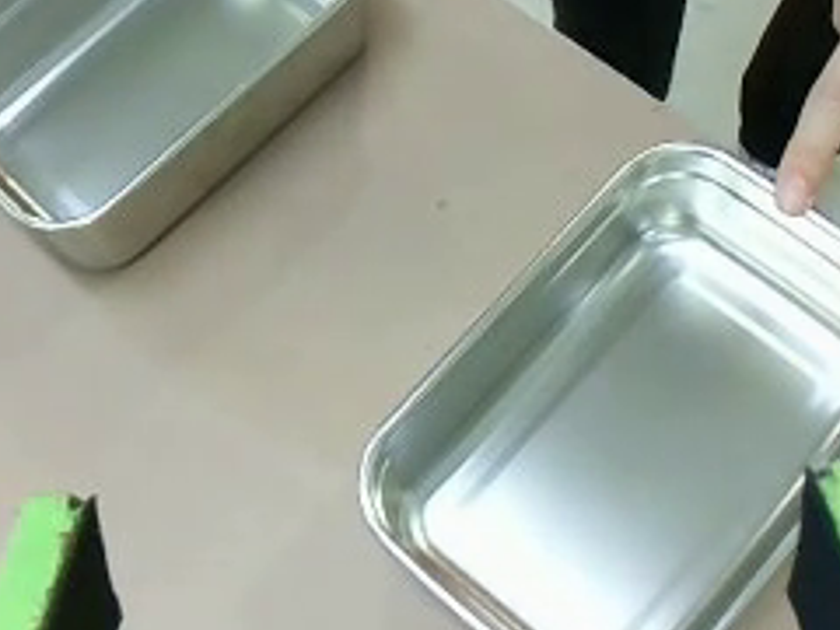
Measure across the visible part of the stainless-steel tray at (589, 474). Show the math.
Real size: about 18.6 cm
Opposite edges: (471, 620), (825, 224)
Size in the image = sqrt((825 - 471)^2 + (620 - 224)^2) = 531 px
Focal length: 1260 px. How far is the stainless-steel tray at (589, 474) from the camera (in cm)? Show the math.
Distance = focal length * real size / size in the image = 1260 * 18.6 / 531 = 44.1 cm
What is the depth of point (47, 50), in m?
0.56
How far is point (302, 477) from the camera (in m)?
0.46
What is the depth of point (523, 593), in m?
0.43
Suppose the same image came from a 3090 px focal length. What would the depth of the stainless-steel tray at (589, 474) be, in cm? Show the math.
Distance = focal length * real size / size in the image = 3090 * 18.6 / 531 = 108.2 cm
